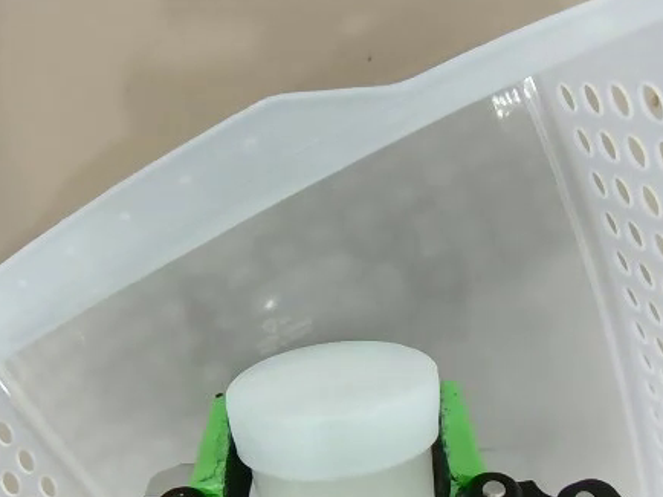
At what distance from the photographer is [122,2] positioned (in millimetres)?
128

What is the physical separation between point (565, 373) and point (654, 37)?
116 millimetres

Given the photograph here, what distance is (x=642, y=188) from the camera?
0.11m

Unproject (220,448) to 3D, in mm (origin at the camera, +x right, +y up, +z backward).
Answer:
(-25, -45, -120)

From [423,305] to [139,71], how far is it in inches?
3.96

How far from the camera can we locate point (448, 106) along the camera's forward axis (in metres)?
0.07

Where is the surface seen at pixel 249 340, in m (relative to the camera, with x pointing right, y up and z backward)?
(-0.024, -0.026, -0.157)

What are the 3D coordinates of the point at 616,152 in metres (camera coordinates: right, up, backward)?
(0.066, 0.024, -0.117)

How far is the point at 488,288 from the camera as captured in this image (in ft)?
0.51

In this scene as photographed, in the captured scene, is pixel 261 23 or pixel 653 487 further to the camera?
pixel 653 487

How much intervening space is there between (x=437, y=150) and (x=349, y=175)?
2.4cm

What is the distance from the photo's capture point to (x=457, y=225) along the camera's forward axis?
14.9cm

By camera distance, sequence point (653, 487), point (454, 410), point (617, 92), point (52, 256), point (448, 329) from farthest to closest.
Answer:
point (653, 487) > point (448, 329) > point (454, 410) > point (617, 92) > point (52, 256)

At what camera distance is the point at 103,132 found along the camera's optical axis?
0.14 meters

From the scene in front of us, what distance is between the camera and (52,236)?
0.235ft

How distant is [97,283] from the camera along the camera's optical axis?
76 millimetres

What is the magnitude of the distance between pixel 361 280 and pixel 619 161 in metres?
0.07

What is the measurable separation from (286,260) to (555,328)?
8.4 centimetres

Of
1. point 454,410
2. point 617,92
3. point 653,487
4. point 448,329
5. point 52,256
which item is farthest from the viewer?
point 653,487

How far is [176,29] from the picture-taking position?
132 mm

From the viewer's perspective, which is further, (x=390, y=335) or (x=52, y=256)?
(x=390, y=335)

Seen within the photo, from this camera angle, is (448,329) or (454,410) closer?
(454,410)

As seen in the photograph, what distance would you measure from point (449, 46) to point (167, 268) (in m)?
0.10
